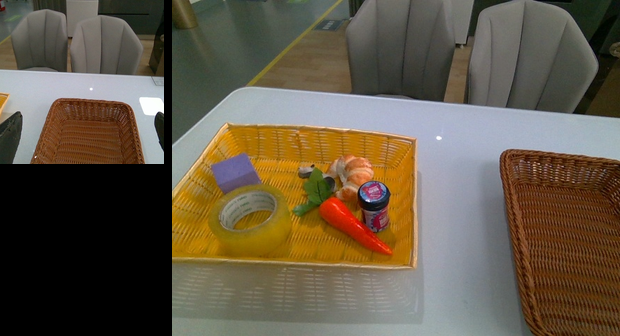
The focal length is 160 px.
depth of the spot at pixel 129,62
Answer in mm. 1010
Is the camera more than 1700 mm away from the spot at pixel 31,51? True or false? False.
What's the distance from my viewpoint to the spot at pixel 60,99? Answer in mm. 519
what is distance of the spot at pixel 138,123 to the camera
Answer in mm. 548
Can you tell how far the spot at pixel 160,93 is from the camera? Answer in mm. 724
how far is it the spot at pixel 31,51 to the spot at pixel 129,62
Answer in mm. 718
